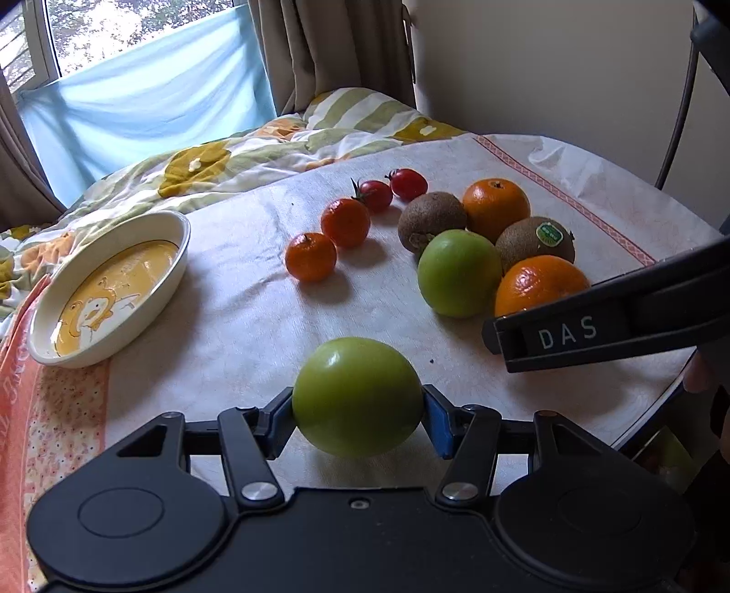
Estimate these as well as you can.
**Question:** Should someone behind the camera, looking the same way, grab the bowl seen at (110, 291) with their left or right hand if they want to reach across their body?
**Answer:** Right.

**Question:** Suppose a depth sensor's output is colored so far things are bright and near things are dark. Which of the green apple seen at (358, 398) or the plain kiwi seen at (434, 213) shows up darker?
**Answer:** The green apple.

